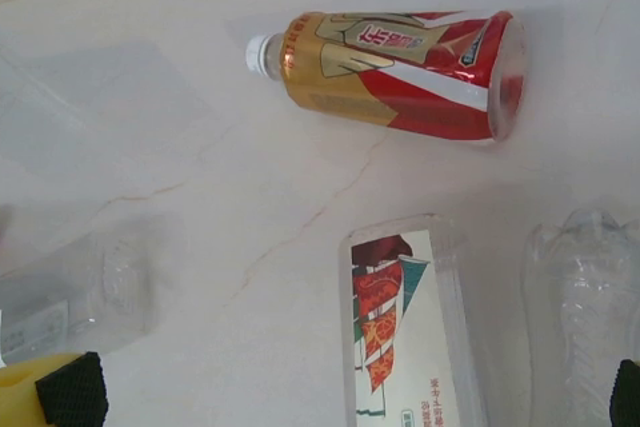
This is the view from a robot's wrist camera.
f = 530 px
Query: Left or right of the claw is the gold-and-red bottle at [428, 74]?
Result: Right
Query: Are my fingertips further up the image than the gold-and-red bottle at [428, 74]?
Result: No
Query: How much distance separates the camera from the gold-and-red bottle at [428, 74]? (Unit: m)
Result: 0.273 metres
